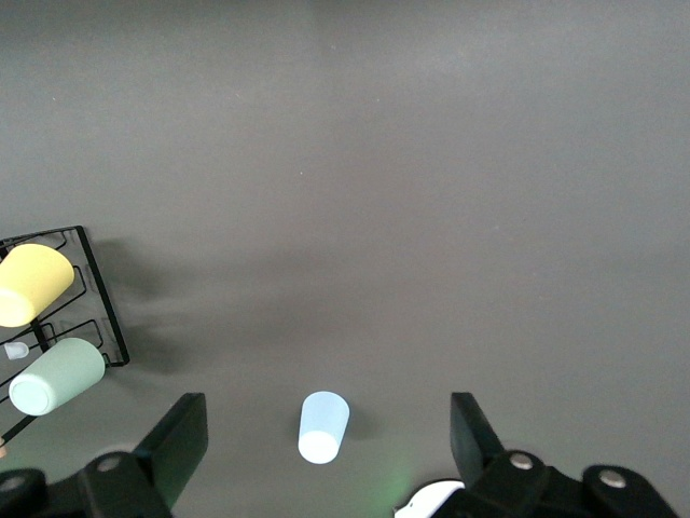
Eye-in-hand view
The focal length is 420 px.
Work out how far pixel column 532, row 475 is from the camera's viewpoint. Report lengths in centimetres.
10 cm
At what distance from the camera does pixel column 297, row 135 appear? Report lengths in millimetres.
536 mm
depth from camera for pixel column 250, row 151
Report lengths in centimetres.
55 cm
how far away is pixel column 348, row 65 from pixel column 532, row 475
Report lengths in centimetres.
50 cm
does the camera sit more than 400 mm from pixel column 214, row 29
Yes
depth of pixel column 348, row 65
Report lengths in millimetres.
505 mm
